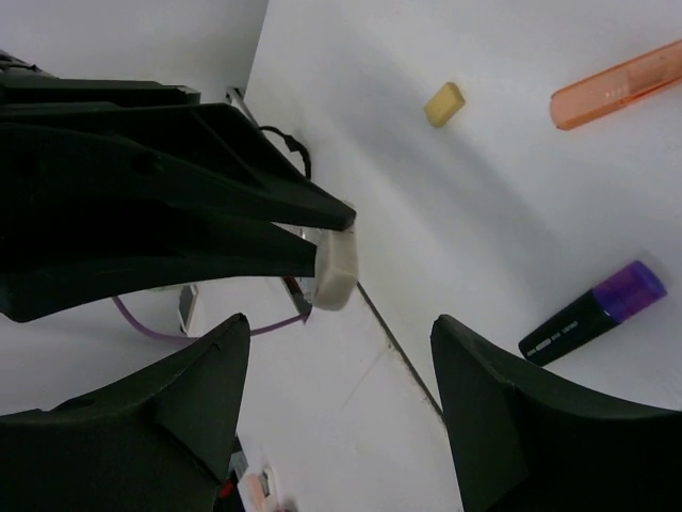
**Work out which of the orange highlighter at (618,83) and the spot at (417,303) is closer to the camera.**
the orange highlighter at (618,83)

**Which of the spot at (491,388) and the spot at (79,132) is at the front, depth-wise?**
the spot at (491,388)

**How far is the spot at (111,150) from where the picture was taken? I need it in m.**
0.129 metres

**which is deeper the spot at (393,442) or the spot at (42,89)**
the spot at (393,442)

**What's the distance to the spot at (220,383) from the camera position? I need it in m.**
0.112 metres

